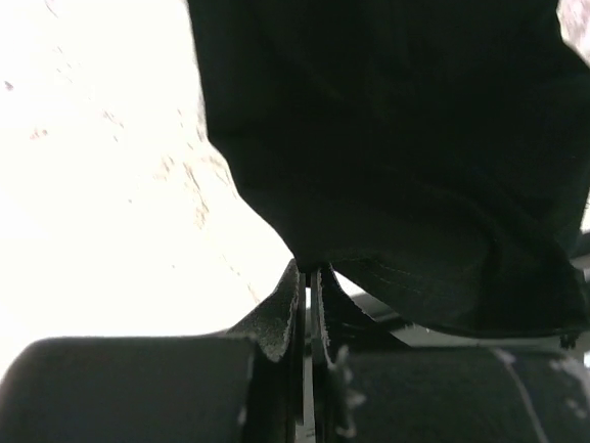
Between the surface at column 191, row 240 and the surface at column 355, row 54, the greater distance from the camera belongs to the surface at column 191, row 240.
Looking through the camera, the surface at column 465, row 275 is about 22 centimetres away.
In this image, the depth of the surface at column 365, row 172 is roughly 21 centimetres.
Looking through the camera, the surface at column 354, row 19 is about 19 centimetres away.
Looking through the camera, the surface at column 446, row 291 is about 22 centimetres away.
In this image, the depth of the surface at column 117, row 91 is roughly 21 centimetres.
